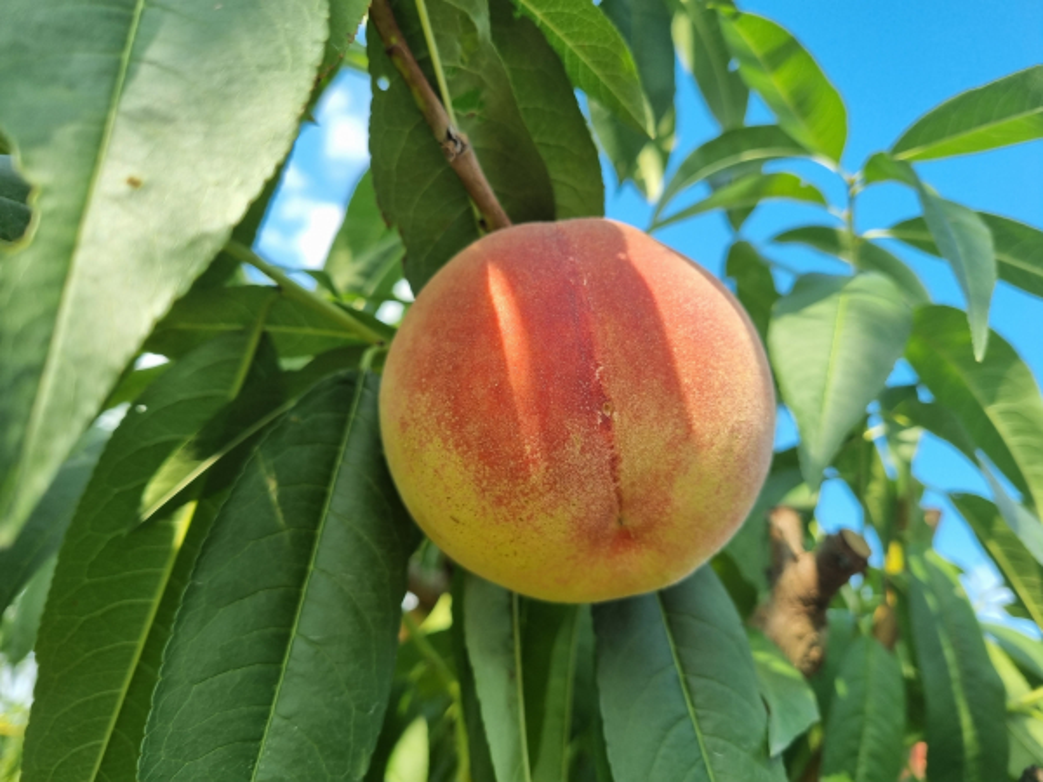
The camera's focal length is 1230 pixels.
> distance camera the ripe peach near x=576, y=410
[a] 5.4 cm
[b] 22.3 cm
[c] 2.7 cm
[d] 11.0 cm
b
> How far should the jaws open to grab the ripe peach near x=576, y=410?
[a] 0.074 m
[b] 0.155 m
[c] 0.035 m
a
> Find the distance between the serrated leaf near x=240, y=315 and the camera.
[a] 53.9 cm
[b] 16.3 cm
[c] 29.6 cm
c
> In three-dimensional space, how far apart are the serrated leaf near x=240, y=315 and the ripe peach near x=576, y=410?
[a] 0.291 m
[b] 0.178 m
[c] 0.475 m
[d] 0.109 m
d
